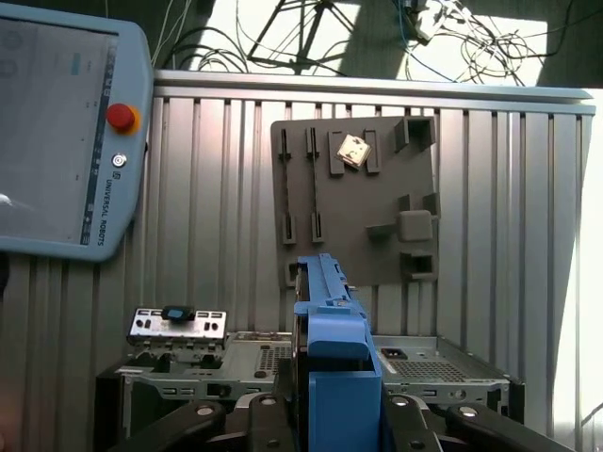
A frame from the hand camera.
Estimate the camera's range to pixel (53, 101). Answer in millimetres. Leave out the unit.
448
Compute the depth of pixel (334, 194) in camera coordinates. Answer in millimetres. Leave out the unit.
477
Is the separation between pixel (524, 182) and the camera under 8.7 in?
No
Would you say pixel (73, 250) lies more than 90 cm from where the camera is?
No
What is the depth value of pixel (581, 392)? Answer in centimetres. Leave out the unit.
49.6
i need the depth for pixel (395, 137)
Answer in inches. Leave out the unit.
18.9
